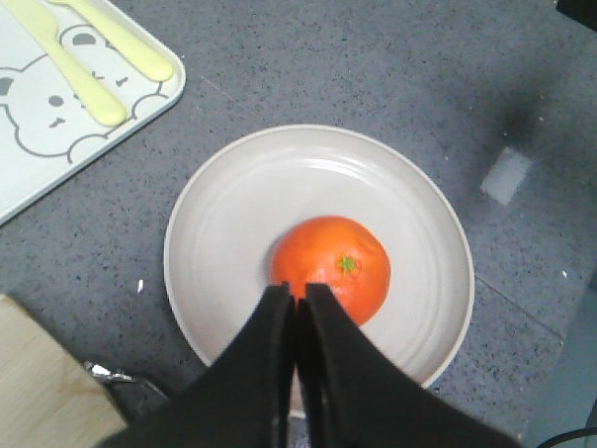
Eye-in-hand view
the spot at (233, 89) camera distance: 38.6 centimetres.
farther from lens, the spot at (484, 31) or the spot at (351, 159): The spot at (484, 31).
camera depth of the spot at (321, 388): 8.9 centimetres.
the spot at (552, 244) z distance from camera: 37.5 centimetres.
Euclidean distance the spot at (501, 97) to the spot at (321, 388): 41.4 centimetres.
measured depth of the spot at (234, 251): 32.6 centimetres.
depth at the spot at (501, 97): 43.4 centimetres.
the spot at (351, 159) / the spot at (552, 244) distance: 16.7 centimetres.
